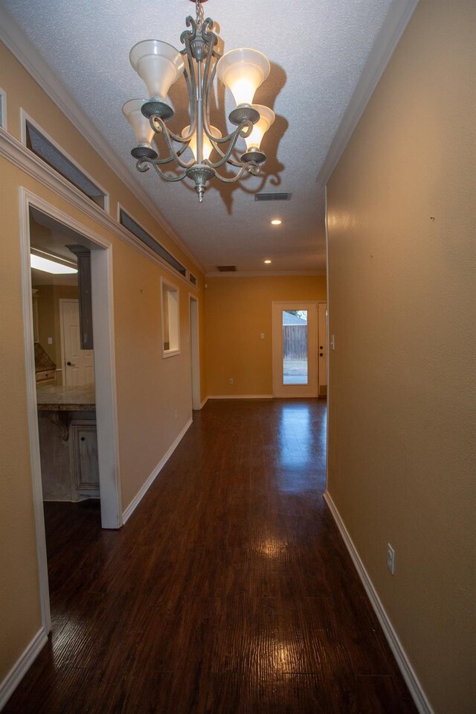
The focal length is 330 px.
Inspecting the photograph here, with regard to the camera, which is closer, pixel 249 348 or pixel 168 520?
pixel 168 520

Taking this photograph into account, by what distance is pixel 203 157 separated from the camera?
54.2 inches

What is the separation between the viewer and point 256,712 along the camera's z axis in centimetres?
124

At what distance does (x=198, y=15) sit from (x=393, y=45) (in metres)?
0.84

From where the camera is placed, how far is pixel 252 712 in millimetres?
1234

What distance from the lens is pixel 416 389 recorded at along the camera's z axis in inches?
49.6

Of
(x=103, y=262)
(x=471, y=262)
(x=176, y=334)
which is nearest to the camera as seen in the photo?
(x=471, y=262)

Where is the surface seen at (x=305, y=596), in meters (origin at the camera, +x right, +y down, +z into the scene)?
(0.36, 1.28, 1.78)

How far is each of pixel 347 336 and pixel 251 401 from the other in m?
4.82

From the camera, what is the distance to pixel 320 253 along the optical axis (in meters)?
5.40

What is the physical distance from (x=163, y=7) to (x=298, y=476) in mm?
3370

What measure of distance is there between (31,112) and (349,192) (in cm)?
174

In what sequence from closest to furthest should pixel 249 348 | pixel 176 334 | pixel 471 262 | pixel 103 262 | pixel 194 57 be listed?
1. pixel 471 262
2. pixel 194 57
3. pixel 103 262
4. pixel 176 334
5. pixel 249 348

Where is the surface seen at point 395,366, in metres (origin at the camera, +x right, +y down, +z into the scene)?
(0.68, 0.04, 1.44)

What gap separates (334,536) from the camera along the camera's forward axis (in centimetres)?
232

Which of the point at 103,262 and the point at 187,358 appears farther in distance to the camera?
the point at 187,358

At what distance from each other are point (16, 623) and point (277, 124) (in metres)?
2.89

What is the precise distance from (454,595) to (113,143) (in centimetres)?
285

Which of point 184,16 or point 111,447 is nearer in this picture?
point 184,16

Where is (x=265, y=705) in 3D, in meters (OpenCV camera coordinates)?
(0.10, 1.32, 1.26)

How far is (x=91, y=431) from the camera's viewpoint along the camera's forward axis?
2.78 meters

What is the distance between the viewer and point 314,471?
3.40m

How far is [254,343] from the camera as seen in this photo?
7.13 meters
